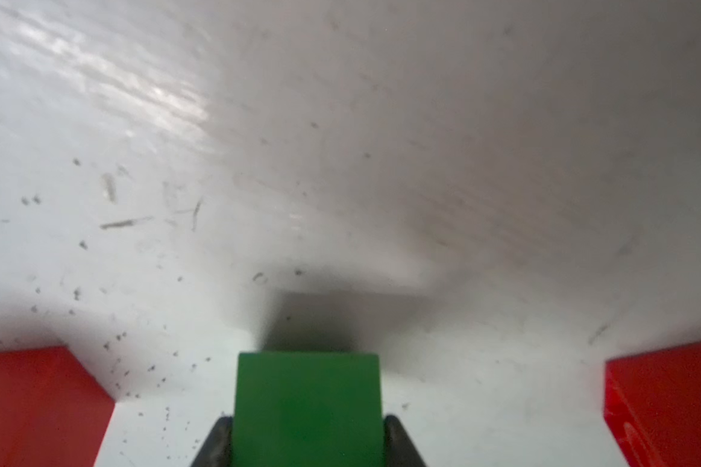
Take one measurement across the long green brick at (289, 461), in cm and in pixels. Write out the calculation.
True size ≈ 3.1 cm
Edges: (231, 461), (383, 461)
Size in the image = 383 − 231 = 152 px
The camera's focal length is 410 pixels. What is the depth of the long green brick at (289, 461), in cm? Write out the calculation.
Distance = focal length × true size / size in the image = 410 × 3.1 / 152 = 8.4 cm
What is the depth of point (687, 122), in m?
0.07
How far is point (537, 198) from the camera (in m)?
0.08
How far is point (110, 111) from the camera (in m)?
0.07
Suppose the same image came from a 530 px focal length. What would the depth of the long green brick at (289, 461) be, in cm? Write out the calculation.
Distance = focal length × true size / size in the image = 530 × 3.1 / 152 = 10.8 cm
